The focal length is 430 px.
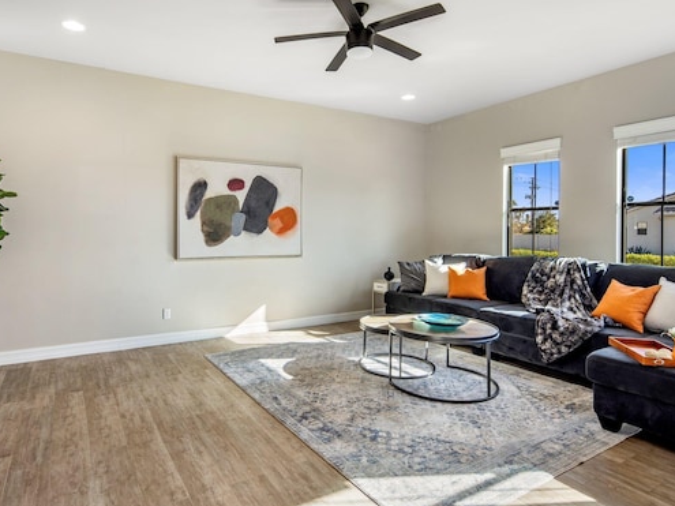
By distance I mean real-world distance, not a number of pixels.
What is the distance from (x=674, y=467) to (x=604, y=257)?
9.06ft

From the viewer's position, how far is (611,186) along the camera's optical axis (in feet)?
15.1

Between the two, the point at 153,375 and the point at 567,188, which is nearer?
the point at 153,375

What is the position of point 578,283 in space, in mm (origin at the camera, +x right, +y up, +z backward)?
(2244, -285, -4174)

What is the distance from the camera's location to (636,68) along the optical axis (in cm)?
439

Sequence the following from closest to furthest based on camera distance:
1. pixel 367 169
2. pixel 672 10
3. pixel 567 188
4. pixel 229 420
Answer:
pixel 229 420 < pixel 672 10 < pixel 567 188 < pixel 367 169

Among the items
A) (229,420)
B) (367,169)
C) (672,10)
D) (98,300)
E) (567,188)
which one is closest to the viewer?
(229,420)

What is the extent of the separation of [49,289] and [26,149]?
1321 millimetres

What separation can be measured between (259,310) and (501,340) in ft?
8.91

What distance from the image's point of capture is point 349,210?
5.93 meters

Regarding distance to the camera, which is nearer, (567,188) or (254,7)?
(254,7)

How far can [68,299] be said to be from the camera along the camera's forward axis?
4051 millimetres

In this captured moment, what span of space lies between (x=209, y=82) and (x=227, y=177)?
1032 mm

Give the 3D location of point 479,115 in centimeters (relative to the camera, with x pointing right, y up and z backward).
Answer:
(187, 183, -591)

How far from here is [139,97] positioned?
4392mm

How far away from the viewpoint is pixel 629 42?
3.91 meters

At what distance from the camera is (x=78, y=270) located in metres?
4.09

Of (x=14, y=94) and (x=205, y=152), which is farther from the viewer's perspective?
(x=205, y=152)

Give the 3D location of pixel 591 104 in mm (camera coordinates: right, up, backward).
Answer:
(2648, 1556, -4732)

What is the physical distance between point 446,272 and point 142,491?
155 inches

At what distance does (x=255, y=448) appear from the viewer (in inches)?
95.8

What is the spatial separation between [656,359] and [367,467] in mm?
1763

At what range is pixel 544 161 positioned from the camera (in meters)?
5.25
